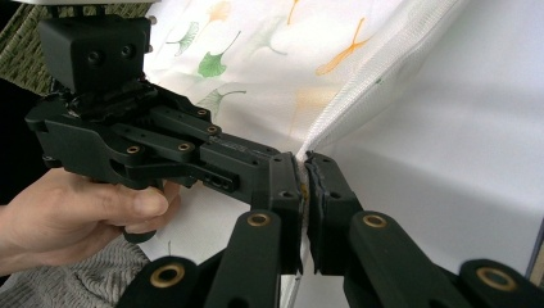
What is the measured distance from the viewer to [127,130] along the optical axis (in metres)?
0.157

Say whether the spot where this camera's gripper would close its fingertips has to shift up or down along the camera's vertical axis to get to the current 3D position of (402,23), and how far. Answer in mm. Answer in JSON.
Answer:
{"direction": "up", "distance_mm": 72}

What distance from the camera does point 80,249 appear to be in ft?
0.642

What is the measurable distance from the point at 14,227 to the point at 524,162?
0.291m

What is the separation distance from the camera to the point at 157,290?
0.161ft

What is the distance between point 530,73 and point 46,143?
0.257 meters

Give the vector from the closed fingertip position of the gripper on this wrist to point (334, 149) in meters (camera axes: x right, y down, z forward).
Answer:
(0.031, -0.009, 0.067)

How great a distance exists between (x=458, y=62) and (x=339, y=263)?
146mm

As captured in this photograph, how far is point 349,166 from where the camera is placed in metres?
0.169

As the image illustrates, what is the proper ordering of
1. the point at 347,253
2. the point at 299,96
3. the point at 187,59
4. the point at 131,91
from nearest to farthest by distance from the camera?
the point at 347,253 < the point at 131,91 < the point at 299,96 < the point at 187,59

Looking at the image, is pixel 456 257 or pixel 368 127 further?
pixel 368 127

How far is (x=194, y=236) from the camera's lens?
0.215m

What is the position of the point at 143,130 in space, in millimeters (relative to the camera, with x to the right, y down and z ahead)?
(-74, -14, 160)

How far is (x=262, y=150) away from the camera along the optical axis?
6.07 inches

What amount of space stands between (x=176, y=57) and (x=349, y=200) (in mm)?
352

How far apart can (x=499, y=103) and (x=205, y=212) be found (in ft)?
0.649

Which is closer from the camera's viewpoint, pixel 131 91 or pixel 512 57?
pixel 512 57

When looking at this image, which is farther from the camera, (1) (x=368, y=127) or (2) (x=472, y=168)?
(1) (x=368, y=127)

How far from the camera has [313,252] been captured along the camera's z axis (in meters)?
0.082

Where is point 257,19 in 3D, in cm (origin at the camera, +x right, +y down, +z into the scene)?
(-1.5, -14.2, 29.5)

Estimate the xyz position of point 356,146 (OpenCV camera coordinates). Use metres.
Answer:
(0.052, -0.004, 0.172)

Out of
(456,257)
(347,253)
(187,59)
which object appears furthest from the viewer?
(187,59)

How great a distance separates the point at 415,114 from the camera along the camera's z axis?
0.160 m

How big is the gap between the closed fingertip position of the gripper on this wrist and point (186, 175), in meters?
0.064

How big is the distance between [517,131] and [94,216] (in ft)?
0.769

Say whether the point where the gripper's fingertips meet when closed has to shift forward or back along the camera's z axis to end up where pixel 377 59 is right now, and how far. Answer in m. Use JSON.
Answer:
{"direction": "forward", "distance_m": 0.020}

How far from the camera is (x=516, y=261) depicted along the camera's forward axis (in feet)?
0.371
